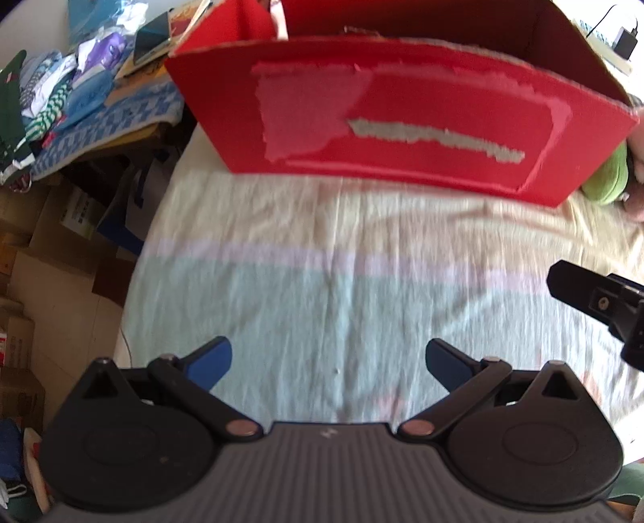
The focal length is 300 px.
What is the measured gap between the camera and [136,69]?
34.6 centimetres

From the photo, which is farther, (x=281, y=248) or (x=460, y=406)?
(x=281, y=248)

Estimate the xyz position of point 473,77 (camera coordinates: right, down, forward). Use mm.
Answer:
(72, -96, 117)

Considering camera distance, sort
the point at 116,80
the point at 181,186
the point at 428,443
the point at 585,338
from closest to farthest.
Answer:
the point at 428,443 < the point at 585,338 < the point at 181,186 < the point at 116,80

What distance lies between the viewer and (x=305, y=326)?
0.20 m

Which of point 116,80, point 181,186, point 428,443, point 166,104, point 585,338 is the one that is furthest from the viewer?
point 116,80

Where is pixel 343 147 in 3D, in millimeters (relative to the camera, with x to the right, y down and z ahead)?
(8, -83, 196)

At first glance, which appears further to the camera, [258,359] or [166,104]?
[166,104]

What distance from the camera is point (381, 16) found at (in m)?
0.23

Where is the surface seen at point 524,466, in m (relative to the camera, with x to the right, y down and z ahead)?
(0.038, 0.040, 0.040)

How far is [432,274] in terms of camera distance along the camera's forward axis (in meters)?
0.21

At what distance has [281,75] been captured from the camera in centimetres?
13.7

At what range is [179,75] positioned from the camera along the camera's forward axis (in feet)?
0.45

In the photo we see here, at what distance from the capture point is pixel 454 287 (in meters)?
0.20

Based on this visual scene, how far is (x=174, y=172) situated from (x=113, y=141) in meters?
0.19

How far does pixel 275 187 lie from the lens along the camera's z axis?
238mm

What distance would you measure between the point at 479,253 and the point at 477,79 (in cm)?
12.8

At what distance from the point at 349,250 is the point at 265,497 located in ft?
0.61

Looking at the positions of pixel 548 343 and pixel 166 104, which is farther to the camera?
pixel 166 104

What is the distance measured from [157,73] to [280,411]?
476 mm

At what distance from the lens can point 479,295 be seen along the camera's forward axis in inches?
7.77

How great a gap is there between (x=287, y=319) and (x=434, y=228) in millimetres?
127

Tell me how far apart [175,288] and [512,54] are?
419mm
